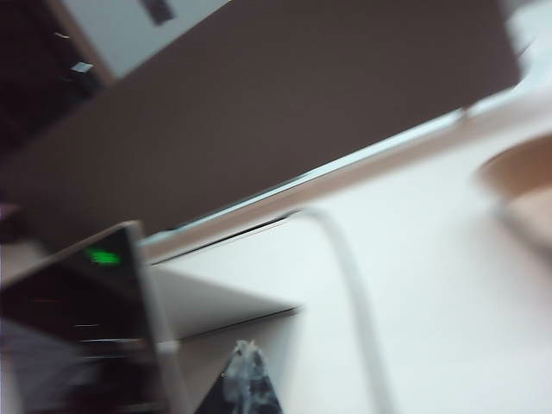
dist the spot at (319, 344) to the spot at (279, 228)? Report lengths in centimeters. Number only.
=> 29.7
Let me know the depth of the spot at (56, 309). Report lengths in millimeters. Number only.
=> 301
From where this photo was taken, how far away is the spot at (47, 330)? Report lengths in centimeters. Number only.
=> 30.4
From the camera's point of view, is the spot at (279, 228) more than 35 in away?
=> No
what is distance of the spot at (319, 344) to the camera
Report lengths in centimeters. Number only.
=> 36.3
